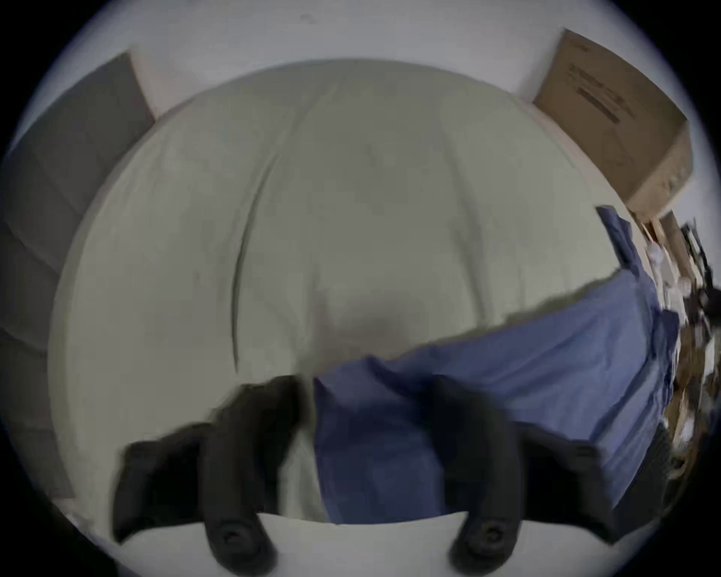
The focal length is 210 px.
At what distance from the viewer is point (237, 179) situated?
17.9cm

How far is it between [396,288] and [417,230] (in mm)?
50

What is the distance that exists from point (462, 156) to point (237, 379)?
0.976 ft

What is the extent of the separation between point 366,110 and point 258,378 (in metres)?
0.35

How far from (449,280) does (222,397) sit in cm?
16.8

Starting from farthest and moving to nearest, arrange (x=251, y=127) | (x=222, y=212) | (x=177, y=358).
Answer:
1. (x=251, y=127)
2. (x=222, y=212)
3. (x=177, y=358)

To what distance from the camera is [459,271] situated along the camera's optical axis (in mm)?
139

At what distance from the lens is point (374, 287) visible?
134 millimetres

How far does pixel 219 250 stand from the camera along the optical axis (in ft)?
0.48

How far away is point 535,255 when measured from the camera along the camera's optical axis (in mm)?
147

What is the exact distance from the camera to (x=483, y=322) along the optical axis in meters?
0.13

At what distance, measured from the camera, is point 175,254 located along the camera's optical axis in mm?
145

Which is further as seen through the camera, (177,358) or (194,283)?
(194,283)

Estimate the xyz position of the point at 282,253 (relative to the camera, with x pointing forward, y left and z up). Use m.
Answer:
(0.143, 0.055, 0.026)

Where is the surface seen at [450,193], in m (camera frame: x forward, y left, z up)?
(0.169, -0.081, 0.086)

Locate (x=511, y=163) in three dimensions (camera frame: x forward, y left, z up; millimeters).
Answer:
(202, -198, 165)

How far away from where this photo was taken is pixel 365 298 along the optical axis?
13.2 cm

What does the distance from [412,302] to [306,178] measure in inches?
5.59

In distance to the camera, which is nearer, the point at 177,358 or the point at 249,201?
the point at 177,358

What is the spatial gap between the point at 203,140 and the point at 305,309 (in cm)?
36.1

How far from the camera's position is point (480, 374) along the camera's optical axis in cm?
13.0

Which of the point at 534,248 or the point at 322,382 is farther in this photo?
the point at 534,248

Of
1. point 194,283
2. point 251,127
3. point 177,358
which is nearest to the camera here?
point 177,358
